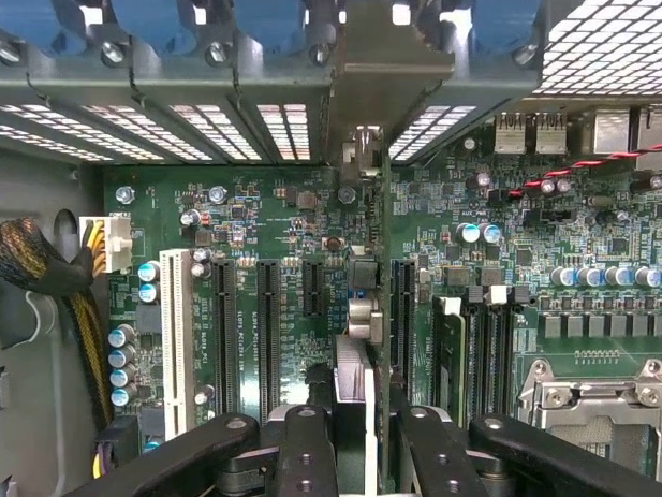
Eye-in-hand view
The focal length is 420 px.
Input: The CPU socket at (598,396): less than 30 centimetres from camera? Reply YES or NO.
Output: YES
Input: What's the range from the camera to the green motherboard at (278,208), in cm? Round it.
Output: 19 centimetres
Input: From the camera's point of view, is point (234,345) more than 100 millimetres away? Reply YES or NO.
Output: YES
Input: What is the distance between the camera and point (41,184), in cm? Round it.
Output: 16 centimetres
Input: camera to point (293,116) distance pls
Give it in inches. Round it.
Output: 4 inches
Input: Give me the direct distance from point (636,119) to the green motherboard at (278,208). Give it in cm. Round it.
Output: 15 centimetres
